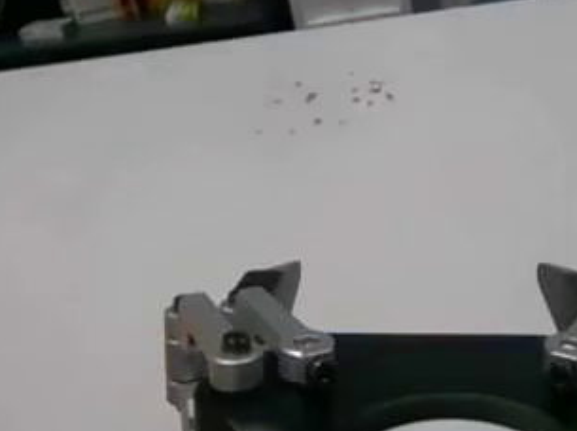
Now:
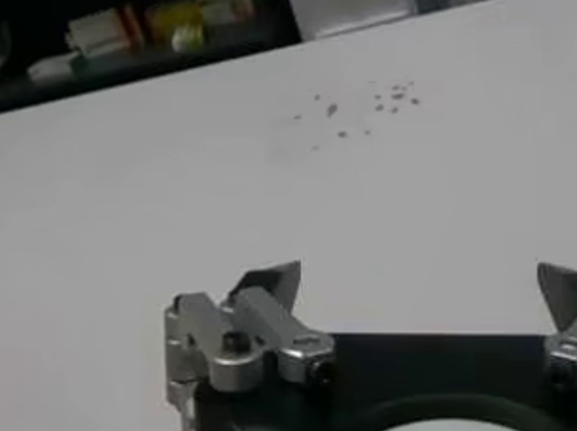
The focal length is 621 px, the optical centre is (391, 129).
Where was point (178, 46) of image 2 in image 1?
[172, 20]
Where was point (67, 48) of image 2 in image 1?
[61, 12]
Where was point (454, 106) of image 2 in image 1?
[427, 105]
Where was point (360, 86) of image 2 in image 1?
[341, 77]
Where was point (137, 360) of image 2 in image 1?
[110, 312]
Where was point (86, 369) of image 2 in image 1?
[61, 317]
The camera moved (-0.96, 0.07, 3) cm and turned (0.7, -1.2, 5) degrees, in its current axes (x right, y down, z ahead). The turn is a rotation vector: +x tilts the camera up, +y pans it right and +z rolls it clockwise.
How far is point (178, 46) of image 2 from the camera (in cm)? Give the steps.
Match in image 1: (172, 20)
Lens distortion: small
Without the rotation = (172, 20) rotated by (-0.7, 1.2, -5) degrees = (179, 47)
Disparity in x = 179 - 178 = 1 px, too small to triangulate
Estimated depth ~ 163.5 cm
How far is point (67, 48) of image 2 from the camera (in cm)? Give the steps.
Match in image 1: (61, 12)
Lens distortion: small
Without the rotation = (61, 12) rotated by (-0.7, 1.2, -5) degrees = (70, 49)
Disparity in x = 70 - 67 = 3 px, too small to triangulate
Estimated depth ~ 187.8 cm
